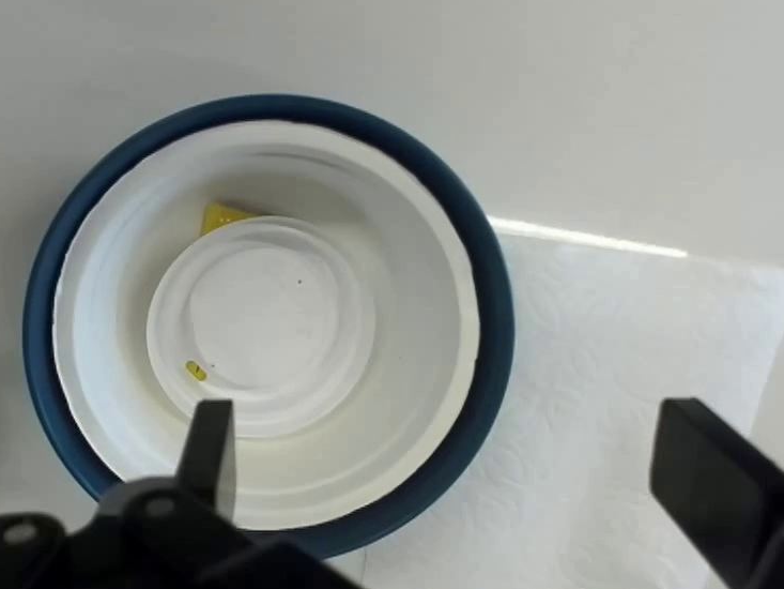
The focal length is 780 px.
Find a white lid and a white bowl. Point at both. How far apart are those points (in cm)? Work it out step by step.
White lid: pixel (264, 317), depth ≈ 33.8 cm
White bowl: pixel (418, 366), depth ≈ 31.6 cm
Gap across the image ≈ 6.6 cm
Depth gap = 33.8 - 31.6 = 2.2 cm
Straight-line distance = √(gap across the image² + depth gap²) = √(6.6² + 2.2²) = 7.0 cm
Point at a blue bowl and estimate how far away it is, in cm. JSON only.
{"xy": [493, 355], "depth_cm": 29.7}
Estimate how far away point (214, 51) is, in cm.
31.7
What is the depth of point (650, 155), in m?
0.344
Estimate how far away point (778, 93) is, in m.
0.341
